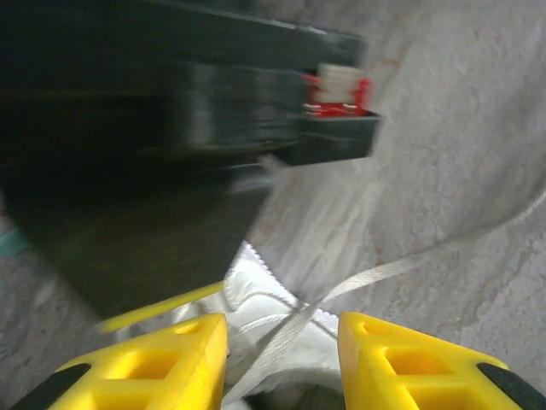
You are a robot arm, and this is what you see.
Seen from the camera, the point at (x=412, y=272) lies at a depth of 20.8 cm.
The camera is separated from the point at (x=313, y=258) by 23.0 cm.
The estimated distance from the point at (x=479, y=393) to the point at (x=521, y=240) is 17.3 cm.
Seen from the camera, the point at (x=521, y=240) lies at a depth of 19.0 cm.
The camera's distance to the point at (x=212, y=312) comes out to 15.8 cm.
